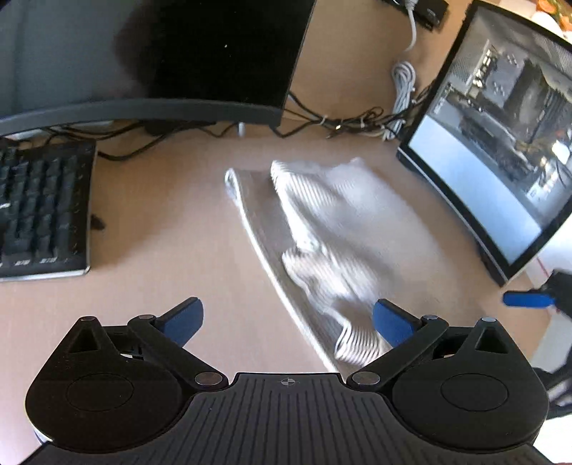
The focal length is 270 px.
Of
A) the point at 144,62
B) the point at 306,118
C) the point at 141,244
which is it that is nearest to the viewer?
the point at 144,62

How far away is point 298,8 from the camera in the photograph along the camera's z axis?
6.09 inches

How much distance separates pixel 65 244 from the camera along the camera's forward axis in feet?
0.481

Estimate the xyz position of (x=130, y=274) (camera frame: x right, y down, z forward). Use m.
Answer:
(-0.122, 0.030, 0.181)

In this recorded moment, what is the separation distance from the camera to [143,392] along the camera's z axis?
1.97 inches

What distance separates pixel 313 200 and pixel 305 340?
11.7cm

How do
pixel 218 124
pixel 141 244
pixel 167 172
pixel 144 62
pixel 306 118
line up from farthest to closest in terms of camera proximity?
pixel 306 118 > pixel 218 124 > pixel 167 172 > pixel 141 244 > pixel 144 62

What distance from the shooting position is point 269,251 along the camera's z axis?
23.4cm

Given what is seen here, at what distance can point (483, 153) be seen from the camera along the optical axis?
339 millimetres

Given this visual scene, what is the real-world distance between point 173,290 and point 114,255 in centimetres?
6.1

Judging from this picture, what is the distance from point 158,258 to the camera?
7.88 inches

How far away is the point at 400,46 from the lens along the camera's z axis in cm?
38.6

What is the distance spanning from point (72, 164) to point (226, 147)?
0.670ft

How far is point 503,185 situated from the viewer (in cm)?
31.1

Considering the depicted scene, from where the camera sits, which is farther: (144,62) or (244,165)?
(244,165)

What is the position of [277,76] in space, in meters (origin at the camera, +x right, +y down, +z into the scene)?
(-0.007, -0.132, 0.193)

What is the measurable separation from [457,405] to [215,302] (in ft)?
0.582

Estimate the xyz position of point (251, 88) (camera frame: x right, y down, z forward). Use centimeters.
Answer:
(-2.9, -12.1, 19.4)

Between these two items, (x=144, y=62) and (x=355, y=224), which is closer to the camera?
(x=144, y=62)

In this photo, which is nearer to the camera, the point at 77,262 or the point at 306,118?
the point at 77,262

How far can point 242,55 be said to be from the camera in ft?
0.563

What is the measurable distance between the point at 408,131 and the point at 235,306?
19.22 inches

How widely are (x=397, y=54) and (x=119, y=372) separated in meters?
0.585
